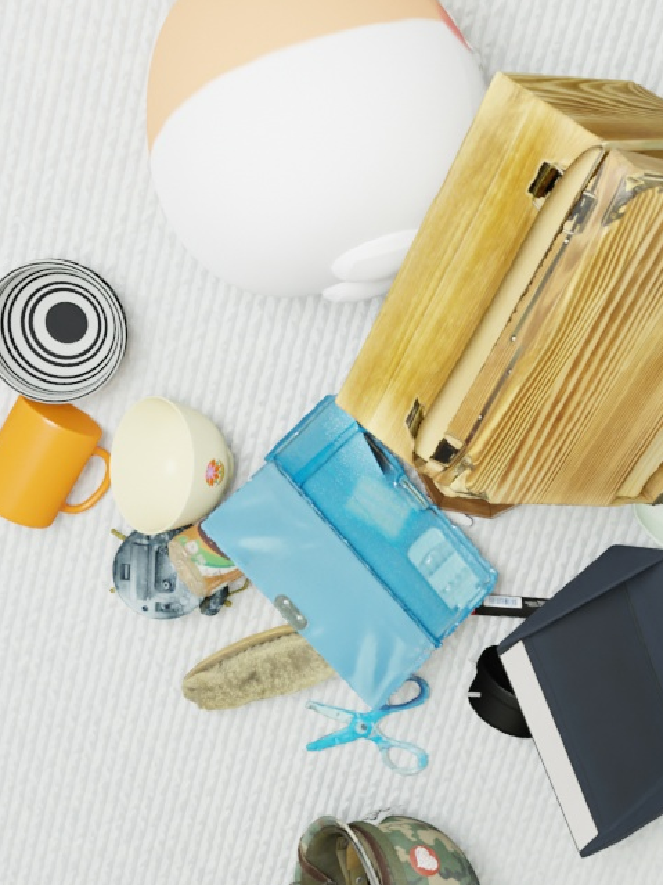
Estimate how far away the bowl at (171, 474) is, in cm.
110.8
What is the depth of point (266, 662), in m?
1.158
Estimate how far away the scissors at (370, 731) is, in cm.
121.7
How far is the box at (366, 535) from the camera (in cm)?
110.3
